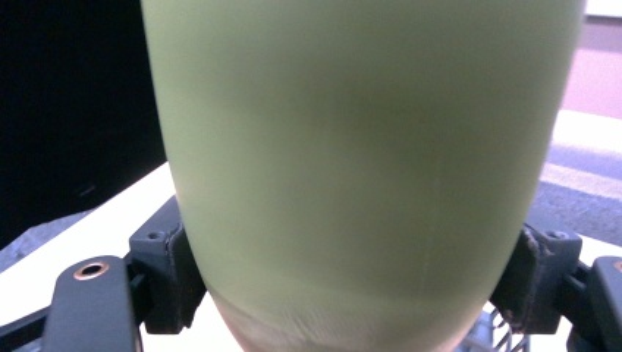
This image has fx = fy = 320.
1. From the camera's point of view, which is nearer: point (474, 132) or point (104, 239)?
Point (474, 132)
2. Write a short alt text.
Pale green object between black gripper fingers
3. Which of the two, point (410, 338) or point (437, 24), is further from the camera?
Point (410, 338)
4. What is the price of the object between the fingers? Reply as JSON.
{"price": null, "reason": "can't tell from the photo"}
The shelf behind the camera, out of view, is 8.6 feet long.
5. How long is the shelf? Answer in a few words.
8.6 feet long
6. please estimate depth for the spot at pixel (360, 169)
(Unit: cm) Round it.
4cm
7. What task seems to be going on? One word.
Grasping
